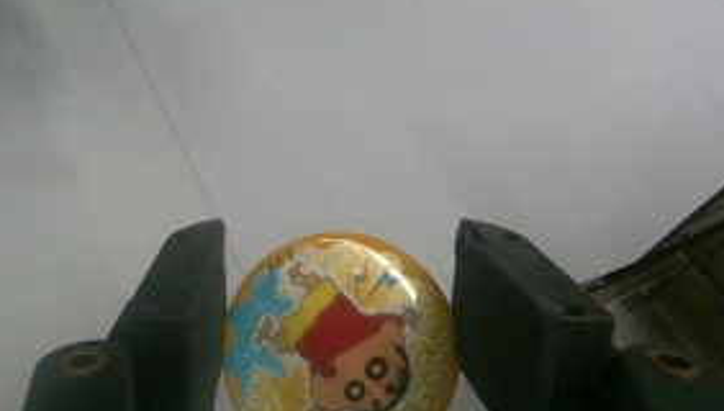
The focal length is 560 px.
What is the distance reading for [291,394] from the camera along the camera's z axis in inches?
3.16

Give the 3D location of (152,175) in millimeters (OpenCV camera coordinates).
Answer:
(-83, -12, 212)

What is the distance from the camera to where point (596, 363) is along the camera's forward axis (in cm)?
7.0

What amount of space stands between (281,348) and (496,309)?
1.24 inches

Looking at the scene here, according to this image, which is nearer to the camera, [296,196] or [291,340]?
[291,340]

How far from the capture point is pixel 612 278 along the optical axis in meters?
0.19

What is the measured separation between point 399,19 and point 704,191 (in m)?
0.15

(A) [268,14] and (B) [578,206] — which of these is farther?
(A) [268,14]

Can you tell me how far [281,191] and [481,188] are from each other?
7.9 centimetres

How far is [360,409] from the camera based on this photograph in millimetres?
81

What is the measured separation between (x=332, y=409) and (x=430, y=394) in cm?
1.5

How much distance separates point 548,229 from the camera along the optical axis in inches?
8.76

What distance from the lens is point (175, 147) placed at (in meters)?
0.22

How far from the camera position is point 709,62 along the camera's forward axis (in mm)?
290

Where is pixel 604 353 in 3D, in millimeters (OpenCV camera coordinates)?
(29, 18, 70)

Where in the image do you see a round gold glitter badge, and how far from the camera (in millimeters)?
[340,353], 83 millimeters

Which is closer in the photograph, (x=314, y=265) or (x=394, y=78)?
(x=314, y=265)

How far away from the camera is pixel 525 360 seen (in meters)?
0.07
